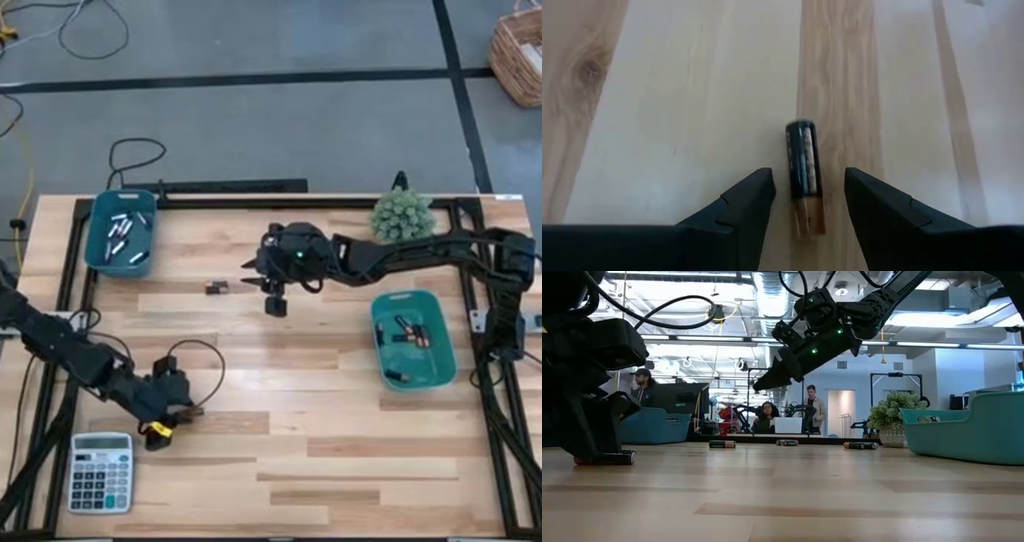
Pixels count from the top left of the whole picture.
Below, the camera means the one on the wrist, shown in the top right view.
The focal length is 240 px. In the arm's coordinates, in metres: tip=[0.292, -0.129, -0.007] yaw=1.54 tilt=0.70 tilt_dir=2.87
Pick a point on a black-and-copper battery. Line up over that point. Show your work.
Black-and-copper battery: pixel (805, 180)
Where the gripper would land: (807, 179)
Error right in the picture ≈ -0.004 m
Error up in the picture ≈ -0.001 m
Picture right, in the arm's axes = (cos(yaw), sin(yaw)) = (cos(1.54), sin(1.54)) = (0.031, 1.000)
Picture up, in the arm's axes = (-sin(yaw), cos(yaw)) = (-1.000, 0.031)
Move = error right * picture right + error up * picture up = -0.004 * (0.031, 1.000) + (-0.001) * (-1.000, 0.031) = (0.001, -0.004) m
Goal = tip + move = (0.292, -0.129) + (0.001, -0.004) = (0.293, -0.133) m
Distance to move = sqrt(0.001^2 + (-0.004)^2) = 0.004 m
Lined up to begin with (within 0.02 m)? 0.004 < 0.02, so yes
